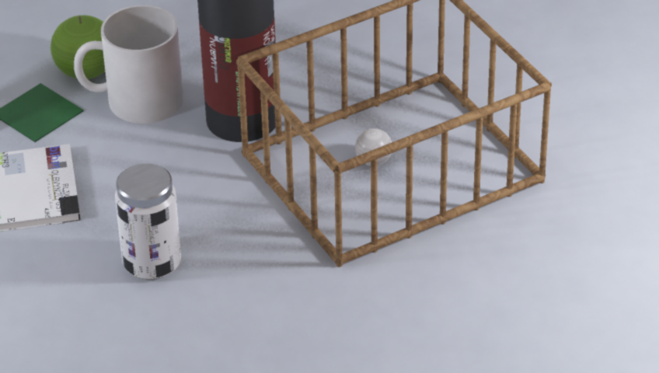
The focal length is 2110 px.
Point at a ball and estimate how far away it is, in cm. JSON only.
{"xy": [371, 142], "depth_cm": 245.5}
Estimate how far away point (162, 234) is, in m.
2.301
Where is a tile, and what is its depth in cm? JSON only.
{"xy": [38, 112], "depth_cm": 256.6}
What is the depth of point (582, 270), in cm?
234.5
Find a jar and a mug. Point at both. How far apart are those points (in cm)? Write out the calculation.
Jar: pixel (148, 221), depth: about 228.2 cm
Mug: pixel (138, 64), depth: about 249.0 cm
Difference across the image: about 18.4 cm
Depth difference = 249.0 - 228.2 = 20.8 cm
Straight-line distance = sqrt(difference across the image^2 + depth difference^2) = sqrt(18.4^2 + 20.8^2) = 27.8 cm
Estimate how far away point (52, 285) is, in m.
2.342
